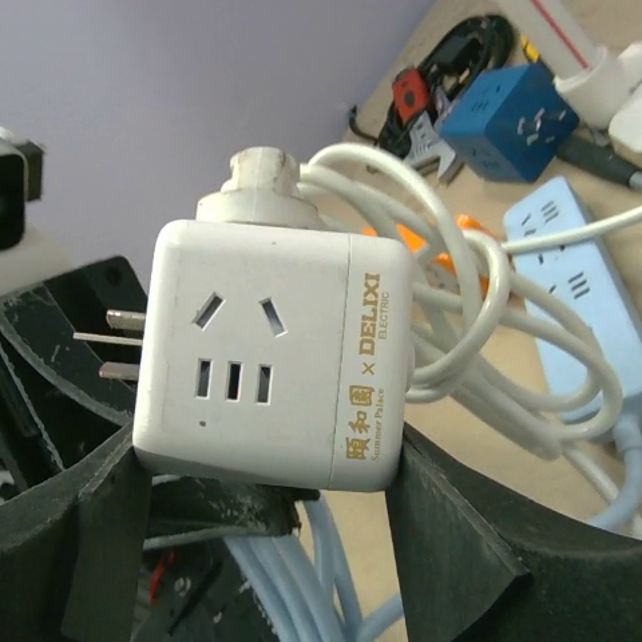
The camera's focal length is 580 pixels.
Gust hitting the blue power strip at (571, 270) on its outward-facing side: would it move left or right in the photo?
Left.
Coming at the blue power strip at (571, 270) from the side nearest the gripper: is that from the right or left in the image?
Left.
